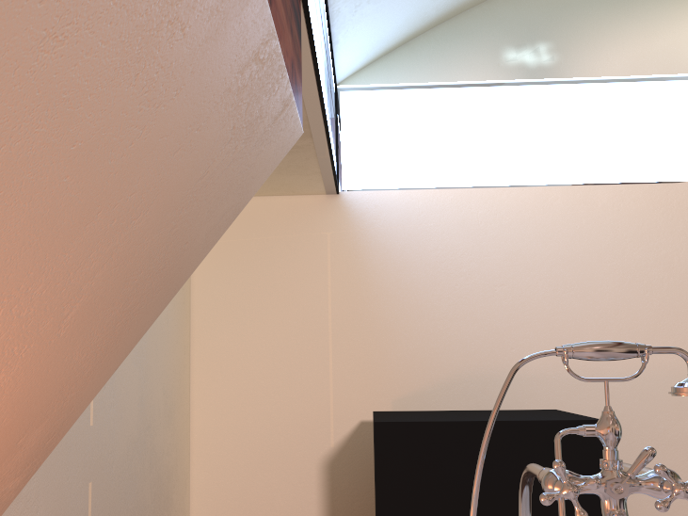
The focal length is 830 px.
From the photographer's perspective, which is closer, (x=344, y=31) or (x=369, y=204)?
(x=344, y=31)

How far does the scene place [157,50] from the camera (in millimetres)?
1104

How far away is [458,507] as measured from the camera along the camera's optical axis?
3.18m

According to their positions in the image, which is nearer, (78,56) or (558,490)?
(78,56)

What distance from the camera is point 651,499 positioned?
4233 mm

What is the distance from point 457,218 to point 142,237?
3102mm

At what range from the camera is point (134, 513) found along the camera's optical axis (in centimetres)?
328

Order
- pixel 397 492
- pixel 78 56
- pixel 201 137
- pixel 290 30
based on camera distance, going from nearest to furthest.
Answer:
pixel 78 56 → pixel 201 137 → pixel 290 30 → pixel 397 492

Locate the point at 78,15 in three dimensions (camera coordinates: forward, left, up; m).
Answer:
(0.90, 0.29, 0.26)

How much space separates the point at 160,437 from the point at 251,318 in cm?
91

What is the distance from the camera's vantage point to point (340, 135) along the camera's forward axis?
180 inches

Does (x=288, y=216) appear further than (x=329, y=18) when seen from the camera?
Yes

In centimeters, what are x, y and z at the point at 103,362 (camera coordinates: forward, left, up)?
(182, 53, -23)

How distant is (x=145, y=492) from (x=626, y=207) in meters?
2.81

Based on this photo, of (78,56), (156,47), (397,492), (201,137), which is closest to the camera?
(78,56)

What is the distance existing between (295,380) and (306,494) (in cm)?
59

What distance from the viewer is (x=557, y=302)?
14.4 ft

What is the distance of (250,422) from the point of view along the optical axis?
4.33 metres

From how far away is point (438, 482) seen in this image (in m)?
3.19

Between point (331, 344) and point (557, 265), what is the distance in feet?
4.11

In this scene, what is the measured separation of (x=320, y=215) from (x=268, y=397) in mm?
1009

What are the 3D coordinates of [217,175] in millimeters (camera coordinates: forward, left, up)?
(1669, 253, 165)

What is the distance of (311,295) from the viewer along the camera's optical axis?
174 inches
